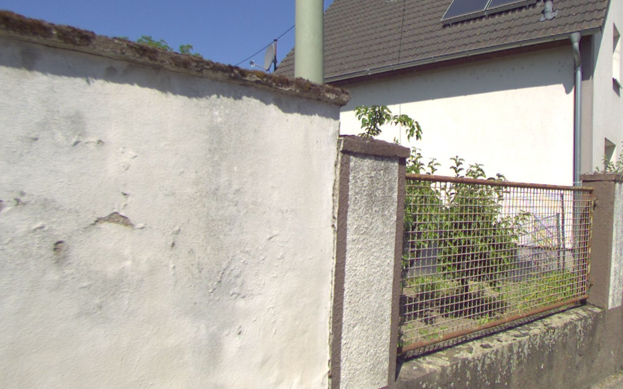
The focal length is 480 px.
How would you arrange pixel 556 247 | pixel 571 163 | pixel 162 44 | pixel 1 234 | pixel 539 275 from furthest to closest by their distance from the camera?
pixel 571 163
pixel 539 275
pixel 556 247
pixel 162 44
pixel 1 234

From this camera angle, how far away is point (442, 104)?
35.2ft

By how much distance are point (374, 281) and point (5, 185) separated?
834 centimetres

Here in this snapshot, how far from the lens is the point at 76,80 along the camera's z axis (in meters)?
1.32

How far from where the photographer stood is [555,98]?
914cm

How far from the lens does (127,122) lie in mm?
1389

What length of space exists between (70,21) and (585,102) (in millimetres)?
9600

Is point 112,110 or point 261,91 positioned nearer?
point 112,110

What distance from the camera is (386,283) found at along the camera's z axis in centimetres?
935

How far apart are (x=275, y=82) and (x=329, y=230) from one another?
455cm

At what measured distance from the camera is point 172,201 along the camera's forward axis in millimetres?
1458

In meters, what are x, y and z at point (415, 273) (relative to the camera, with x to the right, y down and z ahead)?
(2.19, 1.61, 9.84)

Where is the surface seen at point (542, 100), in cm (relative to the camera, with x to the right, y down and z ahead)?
(467, -182, 929)

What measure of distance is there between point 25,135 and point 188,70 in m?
0.47

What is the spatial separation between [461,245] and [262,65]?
539 cm

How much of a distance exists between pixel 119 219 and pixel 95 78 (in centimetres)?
37

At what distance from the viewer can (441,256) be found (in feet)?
20.9

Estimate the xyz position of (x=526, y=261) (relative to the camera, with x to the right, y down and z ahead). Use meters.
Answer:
(4.22, 1.26, 9.00)

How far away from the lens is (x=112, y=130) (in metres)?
1.37

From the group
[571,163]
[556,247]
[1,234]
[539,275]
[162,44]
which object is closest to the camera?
[1,234]

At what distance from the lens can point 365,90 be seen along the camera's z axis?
1845 millimetres

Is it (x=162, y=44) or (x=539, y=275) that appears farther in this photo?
(x=539, y=275)
